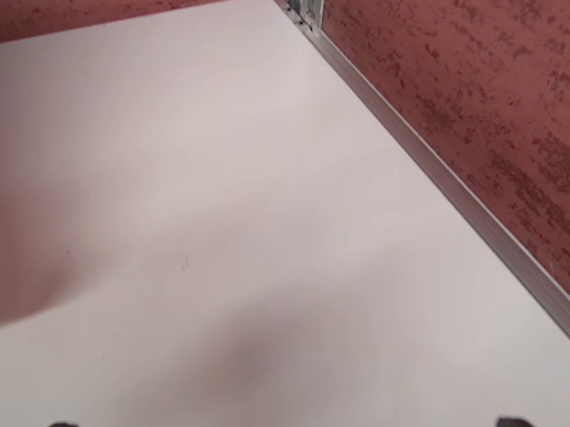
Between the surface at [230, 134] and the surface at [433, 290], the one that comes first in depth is the surface at [433, 290].
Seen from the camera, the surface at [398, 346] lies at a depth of 0.26 m.
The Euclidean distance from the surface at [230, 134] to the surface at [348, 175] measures 0.10 m.
